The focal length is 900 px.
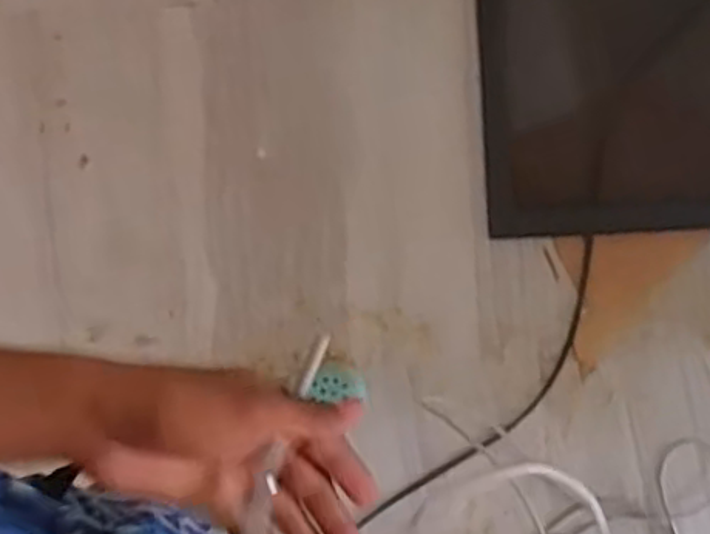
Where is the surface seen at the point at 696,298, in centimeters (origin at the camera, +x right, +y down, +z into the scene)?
(53.9, 5.0, 137.1)

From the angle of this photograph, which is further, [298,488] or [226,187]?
[226,187]

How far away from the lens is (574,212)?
4.676ft

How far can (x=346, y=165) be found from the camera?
4.856 feet

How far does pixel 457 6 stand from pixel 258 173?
16.76 inches

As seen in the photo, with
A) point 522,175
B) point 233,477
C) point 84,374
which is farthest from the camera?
point 522,175

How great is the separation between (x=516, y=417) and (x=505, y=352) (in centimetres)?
10.2

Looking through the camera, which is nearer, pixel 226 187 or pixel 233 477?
pixel 233 477

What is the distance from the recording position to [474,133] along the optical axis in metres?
1.448

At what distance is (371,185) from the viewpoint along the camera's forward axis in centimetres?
146.4

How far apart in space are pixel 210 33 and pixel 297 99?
22.6 cm

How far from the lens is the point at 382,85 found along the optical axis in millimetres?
1478

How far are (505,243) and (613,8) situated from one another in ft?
1.513

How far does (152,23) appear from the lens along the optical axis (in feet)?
5.389

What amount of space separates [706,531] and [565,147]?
0.654 m

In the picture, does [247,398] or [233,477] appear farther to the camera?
[233,477]

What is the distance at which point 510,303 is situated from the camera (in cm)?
140.9

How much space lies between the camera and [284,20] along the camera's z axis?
155.4 centimetres

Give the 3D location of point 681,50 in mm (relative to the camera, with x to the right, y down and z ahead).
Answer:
(549, -366, 1467)

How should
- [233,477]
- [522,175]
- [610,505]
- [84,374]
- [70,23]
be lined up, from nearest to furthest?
[84,374] → [233,477] → [610,505] → [522,175] → [70,23]

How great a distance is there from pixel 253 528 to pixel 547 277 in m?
1.023

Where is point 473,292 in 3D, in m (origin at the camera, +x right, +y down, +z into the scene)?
(0.188, 0.040, 1.413)

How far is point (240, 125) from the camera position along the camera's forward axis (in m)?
1.548
